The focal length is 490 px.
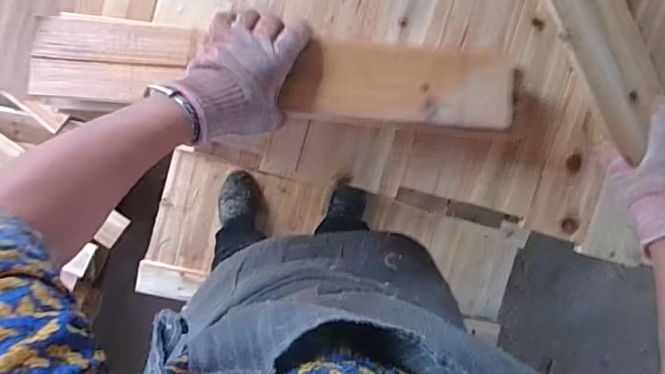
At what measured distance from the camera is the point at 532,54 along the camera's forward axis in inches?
22.64

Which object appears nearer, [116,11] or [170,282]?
[116,11]

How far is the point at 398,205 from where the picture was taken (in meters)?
1.38

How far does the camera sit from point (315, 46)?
513 mm

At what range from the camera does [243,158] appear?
619mm

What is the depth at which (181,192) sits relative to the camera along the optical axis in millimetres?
1368

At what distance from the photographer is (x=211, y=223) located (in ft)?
4.55

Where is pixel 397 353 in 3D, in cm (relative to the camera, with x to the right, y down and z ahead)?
(3.9, 9.9, 29.4)

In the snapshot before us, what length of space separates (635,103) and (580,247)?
7.28 inches

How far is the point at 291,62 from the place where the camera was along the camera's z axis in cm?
49.7

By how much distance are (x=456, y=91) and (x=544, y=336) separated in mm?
1794

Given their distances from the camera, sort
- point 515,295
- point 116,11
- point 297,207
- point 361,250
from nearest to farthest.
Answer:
point 116,11, point 361,250, point 297,207, point 515,295

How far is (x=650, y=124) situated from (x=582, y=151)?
0.08 m

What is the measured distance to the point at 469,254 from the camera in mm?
1393

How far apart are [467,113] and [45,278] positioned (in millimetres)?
399

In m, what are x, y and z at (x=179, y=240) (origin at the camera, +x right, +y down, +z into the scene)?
(-0.419, 0.148, 1.383)

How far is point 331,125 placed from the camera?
572 millimetres

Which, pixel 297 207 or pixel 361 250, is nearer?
pixel 361 250

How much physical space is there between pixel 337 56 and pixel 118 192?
0.812 ft

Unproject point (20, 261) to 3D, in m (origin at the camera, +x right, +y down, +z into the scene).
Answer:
(-0.180, 0.043, 0.295)

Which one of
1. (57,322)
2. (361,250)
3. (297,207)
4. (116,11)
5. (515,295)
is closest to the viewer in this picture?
(57,322)

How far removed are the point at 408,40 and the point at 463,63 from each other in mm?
84

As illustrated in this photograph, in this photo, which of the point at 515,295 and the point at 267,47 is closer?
the point at 267,47
